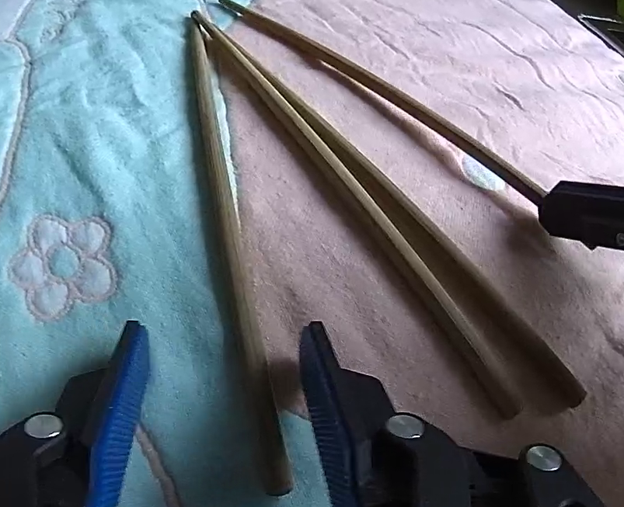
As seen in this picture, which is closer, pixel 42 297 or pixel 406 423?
pixel 406 423

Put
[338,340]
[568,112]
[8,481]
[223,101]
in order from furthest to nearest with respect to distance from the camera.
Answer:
[568,112] → [223,101] → [338,340] → [8,481]

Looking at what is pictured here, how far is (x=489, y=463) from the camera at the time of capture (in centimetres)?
7.8

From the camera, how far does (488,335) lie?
0.150 meters

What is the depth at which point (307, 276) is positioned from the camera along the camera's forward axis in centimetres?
15.3

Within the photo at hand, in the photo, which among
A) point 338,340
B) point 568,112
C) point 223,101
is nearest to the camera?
point 338,340

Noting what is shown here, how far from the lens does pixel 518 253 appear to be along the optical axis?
176 mm

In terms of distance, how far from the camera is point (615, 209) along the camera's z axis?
146 millimetres

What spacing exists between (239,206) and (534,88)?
0.202m

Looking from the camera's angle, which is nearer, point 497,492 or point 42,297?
point 497,492

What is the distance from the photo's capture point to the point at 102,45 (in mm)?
211

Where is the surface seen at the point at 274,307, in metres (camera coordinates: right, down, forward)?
(-0.011, 0.016, 0.145)

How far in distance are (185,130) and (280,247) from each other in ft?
0.215

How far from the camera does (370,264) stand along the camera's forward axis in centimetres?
16.0

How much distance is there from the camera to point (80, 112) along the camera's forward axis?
0.179 metres

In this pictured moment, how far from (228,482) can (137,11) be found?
0.247 meters

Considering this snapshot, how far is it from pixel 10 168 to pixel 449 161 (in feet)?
0.592

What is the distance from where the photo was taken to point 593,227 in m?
0.152

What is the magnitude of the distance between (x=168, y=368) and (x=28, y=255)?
0.204 feet

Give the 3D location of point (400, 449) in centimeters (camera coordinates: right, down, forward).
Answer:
(1.6, 3.3, 7.7)

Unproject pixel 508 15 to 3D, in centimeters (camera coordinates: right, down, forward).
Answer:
(16.4, -18.0, 32.3)

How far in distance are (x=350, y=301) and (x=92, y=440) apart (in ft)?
0.308
